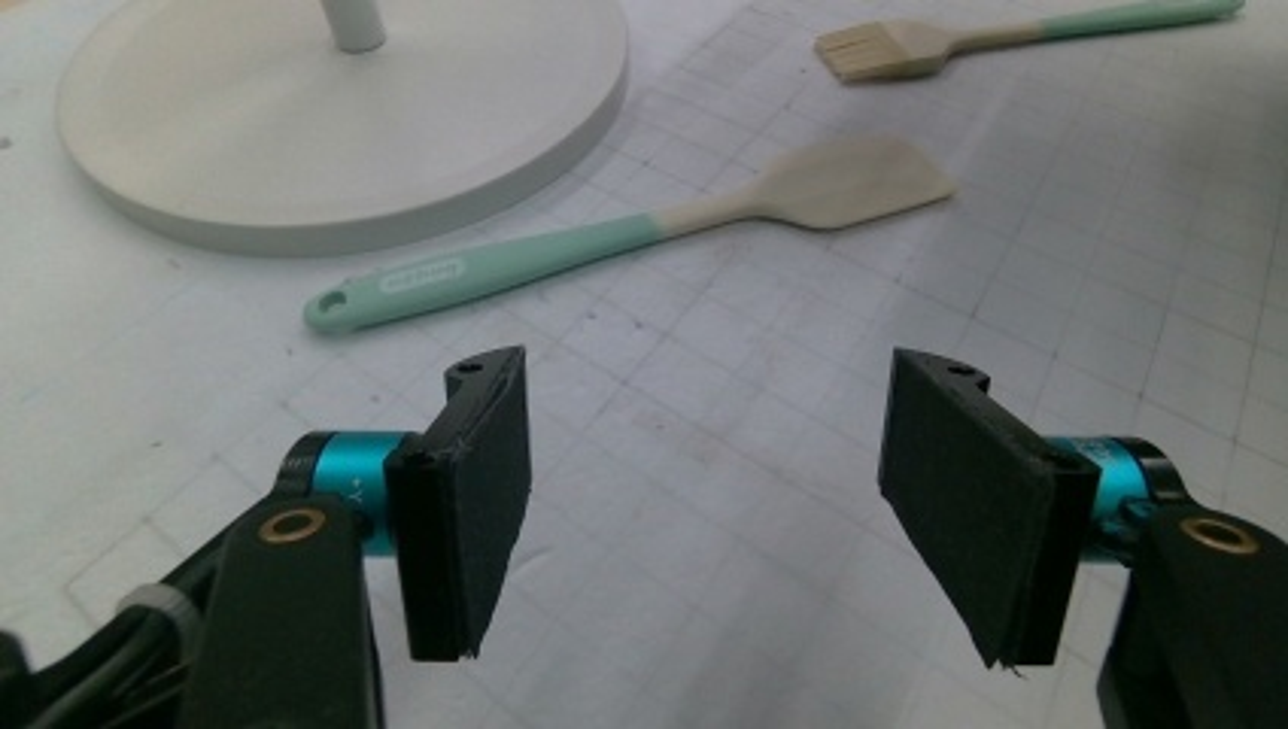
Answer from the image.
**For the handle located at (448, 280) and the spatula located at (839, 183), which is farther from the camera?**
the spatula

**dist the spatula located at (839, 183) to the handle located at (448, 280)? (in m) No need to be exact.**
about 0.14 m

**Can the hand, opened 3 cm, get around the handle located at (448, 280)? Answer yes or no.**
yes

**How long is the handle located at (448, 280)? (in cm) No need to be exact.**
about 11 cm

